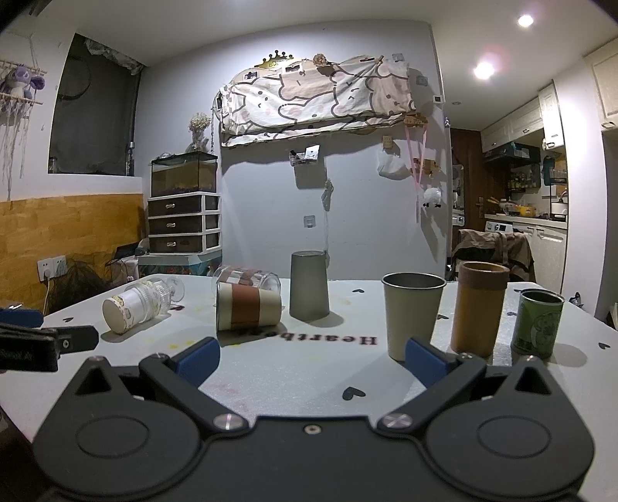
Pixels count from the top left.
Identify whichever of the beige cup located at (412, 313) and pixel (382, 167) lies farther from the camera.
Pixel (382, 167)
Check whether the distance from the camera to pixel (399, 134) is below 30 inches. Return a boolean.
False
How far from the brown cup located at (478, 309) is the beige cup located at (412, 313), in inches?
Roughly 3.7 inches
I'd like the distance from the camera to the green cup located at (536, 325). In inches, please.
Roughly 11.5 inches
